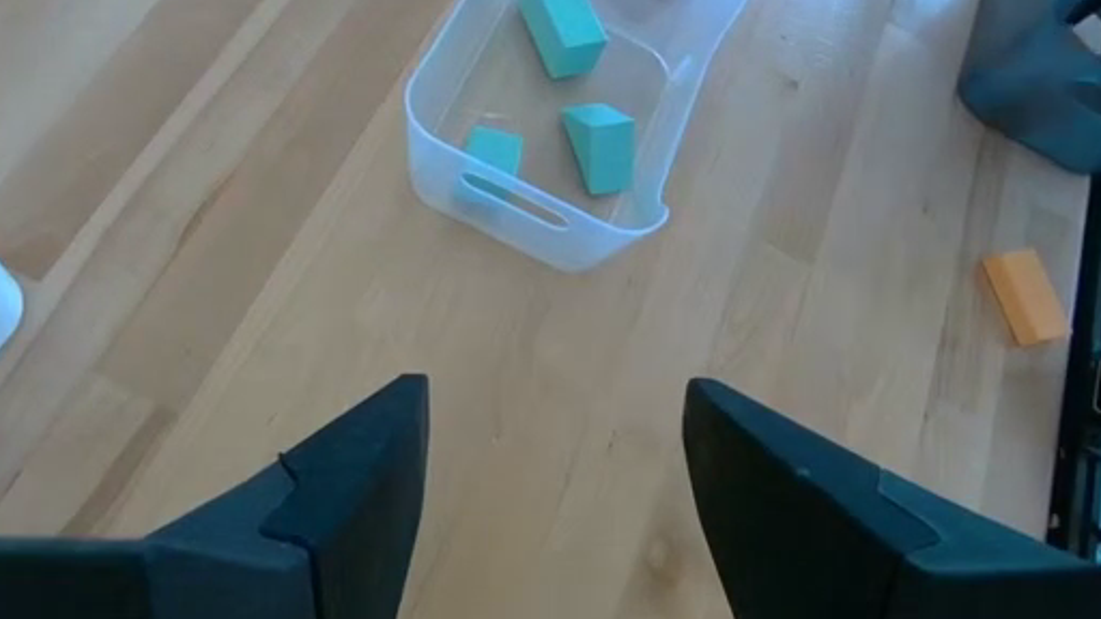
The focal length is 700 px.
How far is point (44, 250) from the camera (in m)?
0.344
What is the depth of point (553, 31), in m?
0.415
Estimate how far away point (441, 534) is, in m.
0.341
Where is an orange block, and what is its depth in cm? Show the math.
Pixel: (1016, 271)
Opposite edges: (1007, 253), (1046, 340)
Size in the image = √((1046 − 1007)² + (340 − 253)²) = 95 px
True size ≈ 6.0 cm
Depth = focal length × true size ÷ size in the image = 700 × 6.0 ÷ 95 = 44.2 cm
